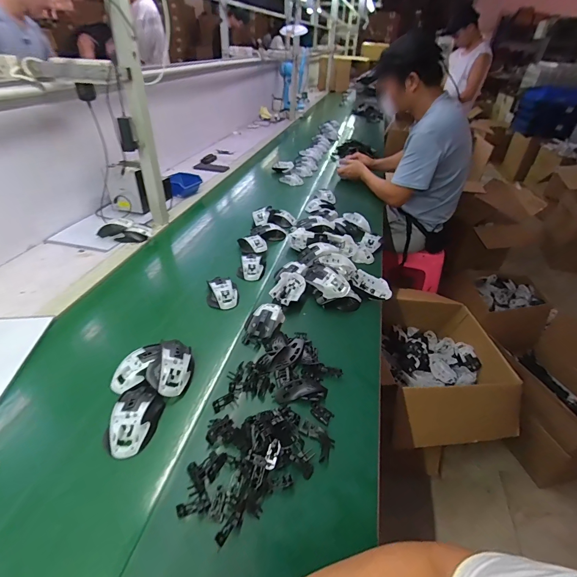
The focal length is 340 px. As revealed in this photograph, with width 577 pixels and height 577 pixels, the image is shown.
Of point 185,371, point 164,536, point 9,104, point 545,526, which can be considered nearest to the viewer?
point 164,536

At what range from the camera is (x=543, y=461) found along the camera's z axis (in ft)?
3.510

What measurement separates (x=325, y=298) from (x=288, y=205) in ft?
2.950

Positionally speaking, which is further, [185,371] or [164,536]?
[185,371]

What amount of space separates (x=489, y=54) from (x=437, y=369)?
1894mm

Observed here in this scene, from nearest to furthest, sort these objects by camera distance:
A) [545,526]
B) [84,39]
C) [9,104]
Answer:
[9,104] → [545,526] → [84,39]

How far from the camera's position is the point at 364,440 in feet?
1.788

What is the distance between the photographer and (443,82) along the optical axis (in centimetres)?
113.5

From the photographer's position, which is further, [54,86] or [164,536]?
[54,86]

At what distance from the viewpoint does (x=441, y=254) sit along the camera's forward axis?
150.7 centimetres

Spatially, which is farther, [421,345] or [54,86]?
[421,345]

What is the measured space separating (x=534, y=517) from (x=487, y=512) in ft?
0.422

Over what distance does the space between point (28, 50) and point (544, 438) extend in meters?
2.402

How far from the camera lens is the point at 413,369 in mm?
1115

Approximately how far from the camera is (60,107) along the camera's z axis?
920 mm

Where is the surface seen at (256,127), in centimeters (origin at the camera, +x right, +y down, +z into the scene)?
(-20.4, -101.3, 211.0)

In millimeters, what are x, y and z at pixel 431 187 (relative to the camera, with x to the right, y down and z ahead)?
(525, -371, 1233)

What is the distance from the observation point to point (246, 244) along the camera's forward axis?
95.2 cm

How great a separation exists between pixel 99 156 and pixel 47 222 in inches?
9.97

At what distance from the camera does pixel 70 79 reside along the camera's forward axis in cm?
86.9

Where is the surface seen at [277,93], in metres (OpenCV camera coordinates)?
(-0.084, -1.463, 2.517)

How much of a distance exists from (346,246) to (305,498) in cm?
67.9

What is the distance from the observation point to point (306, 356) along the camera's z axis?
671 mm
